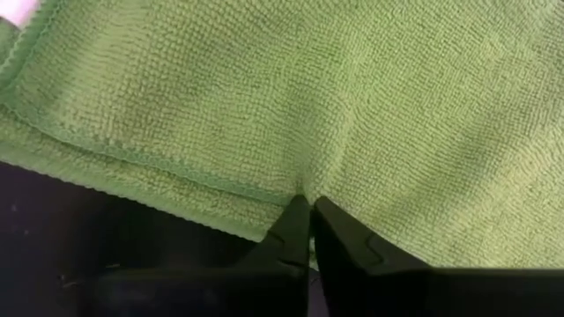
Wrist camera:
<question>Toward the white tag at [18, 14]: must the towel at [210, 106] shift left or right in the frame?</question>
<answer>Left</answer>
<question>The towel at [210, 106] is the goal: which vertical direction on screen gets the white tag at [18, 14] there?</question>
<answer>Down</answer>
